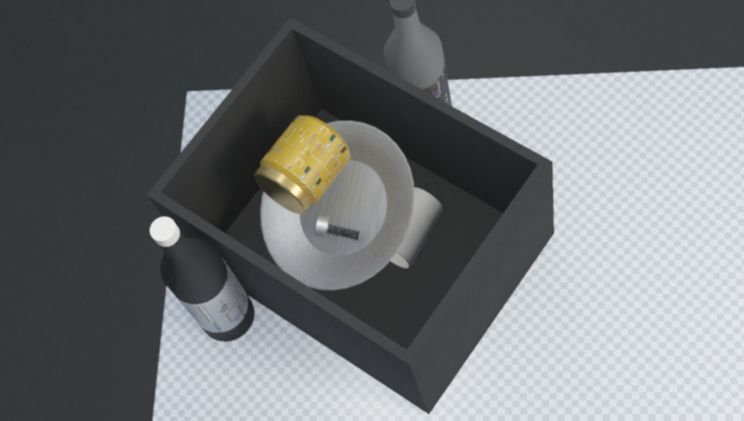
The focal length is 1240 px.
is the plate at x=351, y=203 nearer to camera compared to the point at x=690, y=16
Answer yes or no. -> yes
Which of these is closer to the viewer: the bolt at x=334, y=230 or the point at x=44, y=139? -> the bolt at x=334, y=230
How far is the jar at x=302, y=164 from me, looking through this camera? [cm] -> ~154 centimeters
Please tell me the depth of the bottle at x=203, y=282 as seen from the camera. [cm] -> ~150 centimeters
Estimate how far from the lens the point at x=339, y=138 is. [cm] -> ~156 centimeters
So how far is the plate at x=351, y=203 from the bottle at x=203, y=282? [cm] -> ~23 centimeters
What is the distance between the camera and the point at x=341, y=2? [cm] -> ~273 centimeters
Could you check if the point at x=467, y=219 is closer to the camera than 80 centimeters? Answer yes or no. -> no
